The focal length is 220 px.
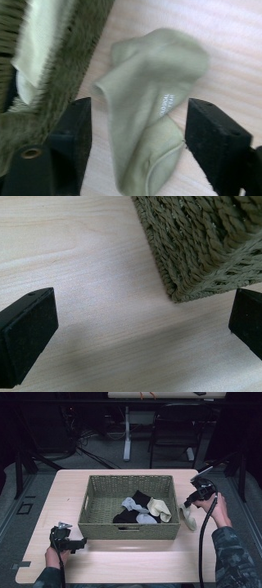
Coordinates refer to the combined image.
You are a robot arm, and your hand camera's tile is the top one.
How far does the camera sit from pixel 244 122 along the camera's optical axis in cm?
18.2

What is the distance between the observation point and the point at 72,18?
0.424ft

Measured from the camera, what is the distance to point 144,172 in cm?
18.7

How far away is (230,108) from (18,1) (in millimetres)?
165

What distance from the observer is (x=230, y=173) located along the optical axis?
0.075m

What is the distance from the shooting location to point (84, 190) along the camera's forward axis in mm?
201

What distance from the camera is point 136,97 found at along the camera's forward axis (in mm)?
168

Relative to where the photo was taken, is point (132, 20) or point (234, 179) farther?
point (132, 20)

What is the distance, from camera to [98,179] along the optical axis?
0.199 metres

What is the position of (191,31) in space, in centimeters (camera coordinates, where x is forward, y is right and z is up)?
(18.4, 5.0, 5.5)

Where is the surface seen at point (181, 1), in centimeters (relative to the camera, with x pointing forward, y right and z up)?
(18.4, 4.1, 8.0)

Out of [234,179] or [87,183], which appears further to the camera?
[87,183]

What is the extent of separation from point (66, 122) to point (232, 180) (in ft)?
0.199

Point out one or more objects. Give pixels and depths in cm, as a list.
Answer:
- basket wall [53, 76]: 13.6 cm
- pale green sock [149, 112]: 18.1 cm

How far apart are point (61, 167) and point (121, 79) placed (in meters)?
0.090

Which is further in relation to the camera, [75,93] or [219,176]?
[75,93]

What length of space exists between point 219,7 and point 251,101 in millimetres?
80

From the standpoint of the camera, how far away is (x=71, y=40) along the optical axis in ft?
0.456
